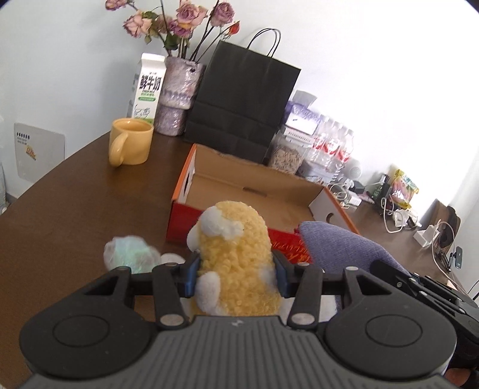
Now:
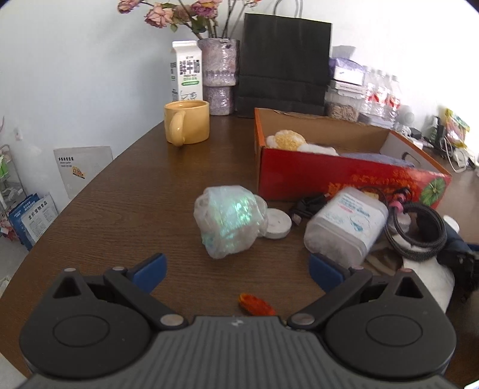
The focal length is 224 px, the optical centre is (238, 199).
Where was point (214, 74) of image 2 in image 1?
[172, 95]
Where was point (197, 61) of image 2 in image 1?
[158, 79]
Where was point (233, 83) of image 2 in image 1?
[188, 107]
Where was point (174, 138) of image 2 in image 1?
[112, 158]
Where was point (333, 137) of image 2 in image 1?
[263, 184]
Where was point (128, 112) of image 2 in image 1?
[88, 106]
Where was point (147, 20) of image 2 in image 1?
[124, 26]
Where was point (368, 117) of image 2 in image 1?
[311, 166]
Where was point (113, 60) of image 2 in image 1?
[89, 51]
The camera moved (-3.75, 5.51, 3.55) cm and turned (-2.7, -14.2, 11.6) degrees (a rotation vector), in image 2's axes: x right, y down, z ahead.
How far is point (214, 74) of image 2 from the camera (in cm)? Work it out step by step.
In image 1: (172, 95)
Lens distortion: too large to triangulate
Depth by eye ≈ 55.8 cm
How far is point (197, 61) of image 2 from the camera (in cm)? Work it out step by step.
In image 1: (158, 79)
Lens distortion: too large to triangulate
Depth by eye ≈ 51.4 cm
